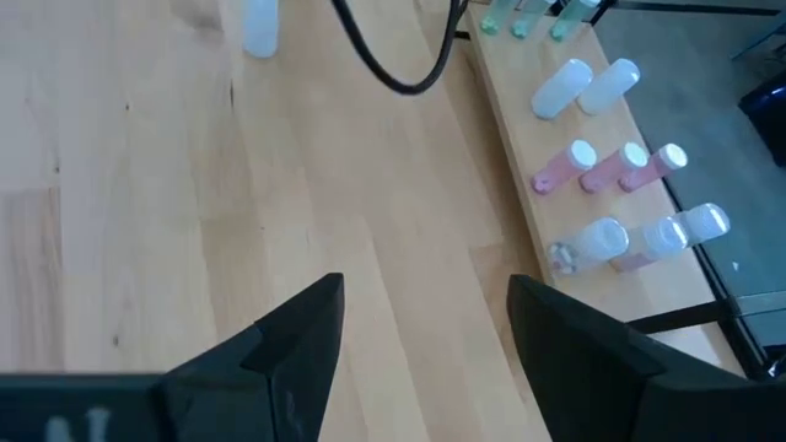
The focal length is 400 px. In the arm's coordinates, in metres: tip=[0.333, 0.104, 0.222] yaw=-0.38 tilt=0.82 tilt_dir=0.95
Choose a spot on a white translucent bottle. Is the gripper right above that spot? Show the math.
White translucent bottle: pixel (580, 252)
Going straight down, the gripper lands at: (331, 363)
Offset right in the picture ≈ 0.201 m
Offset up in the picture ≈ 0.091 m
Picture right, in the arm's axes = (cos(yaw), sin(yaw)) = (cos(-0.38), sin(-0.38)) = (0.929, -0.371)
Picture up, in the arm's axes = (-sin(yaw), cos(yaw)) = (0.371, 0.929)
Move = offset right · picture right + offset up · picture up = 0.201 · (0.929, -0.371) + 0.091 · (0.371, 0.929) = (0.220, 0.010) m
Target = tip + move = (0.333, 0.104) + (0.220, 0.010) = (0.553, 0.114) m
Length of the move = √(0.220² + 0.010²) = 0.220 m
Lined up (within 0.02 m)? 0.220 ≥ 0.02, so no
